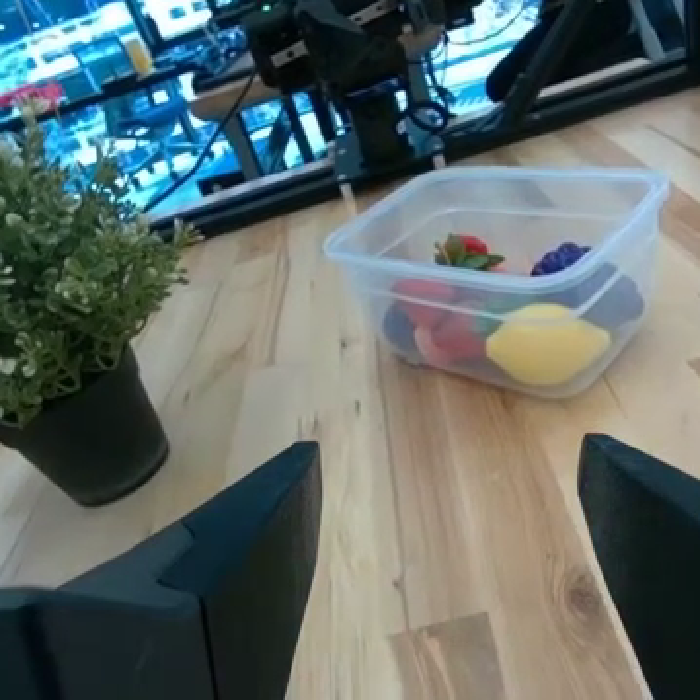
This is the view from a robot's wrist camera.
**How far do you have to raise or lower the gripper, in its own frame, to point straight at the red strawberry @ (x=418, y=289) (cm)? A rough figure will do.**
3 down

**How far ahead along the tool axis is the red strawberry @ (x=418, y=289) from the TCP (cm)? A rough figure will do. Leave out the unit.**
24

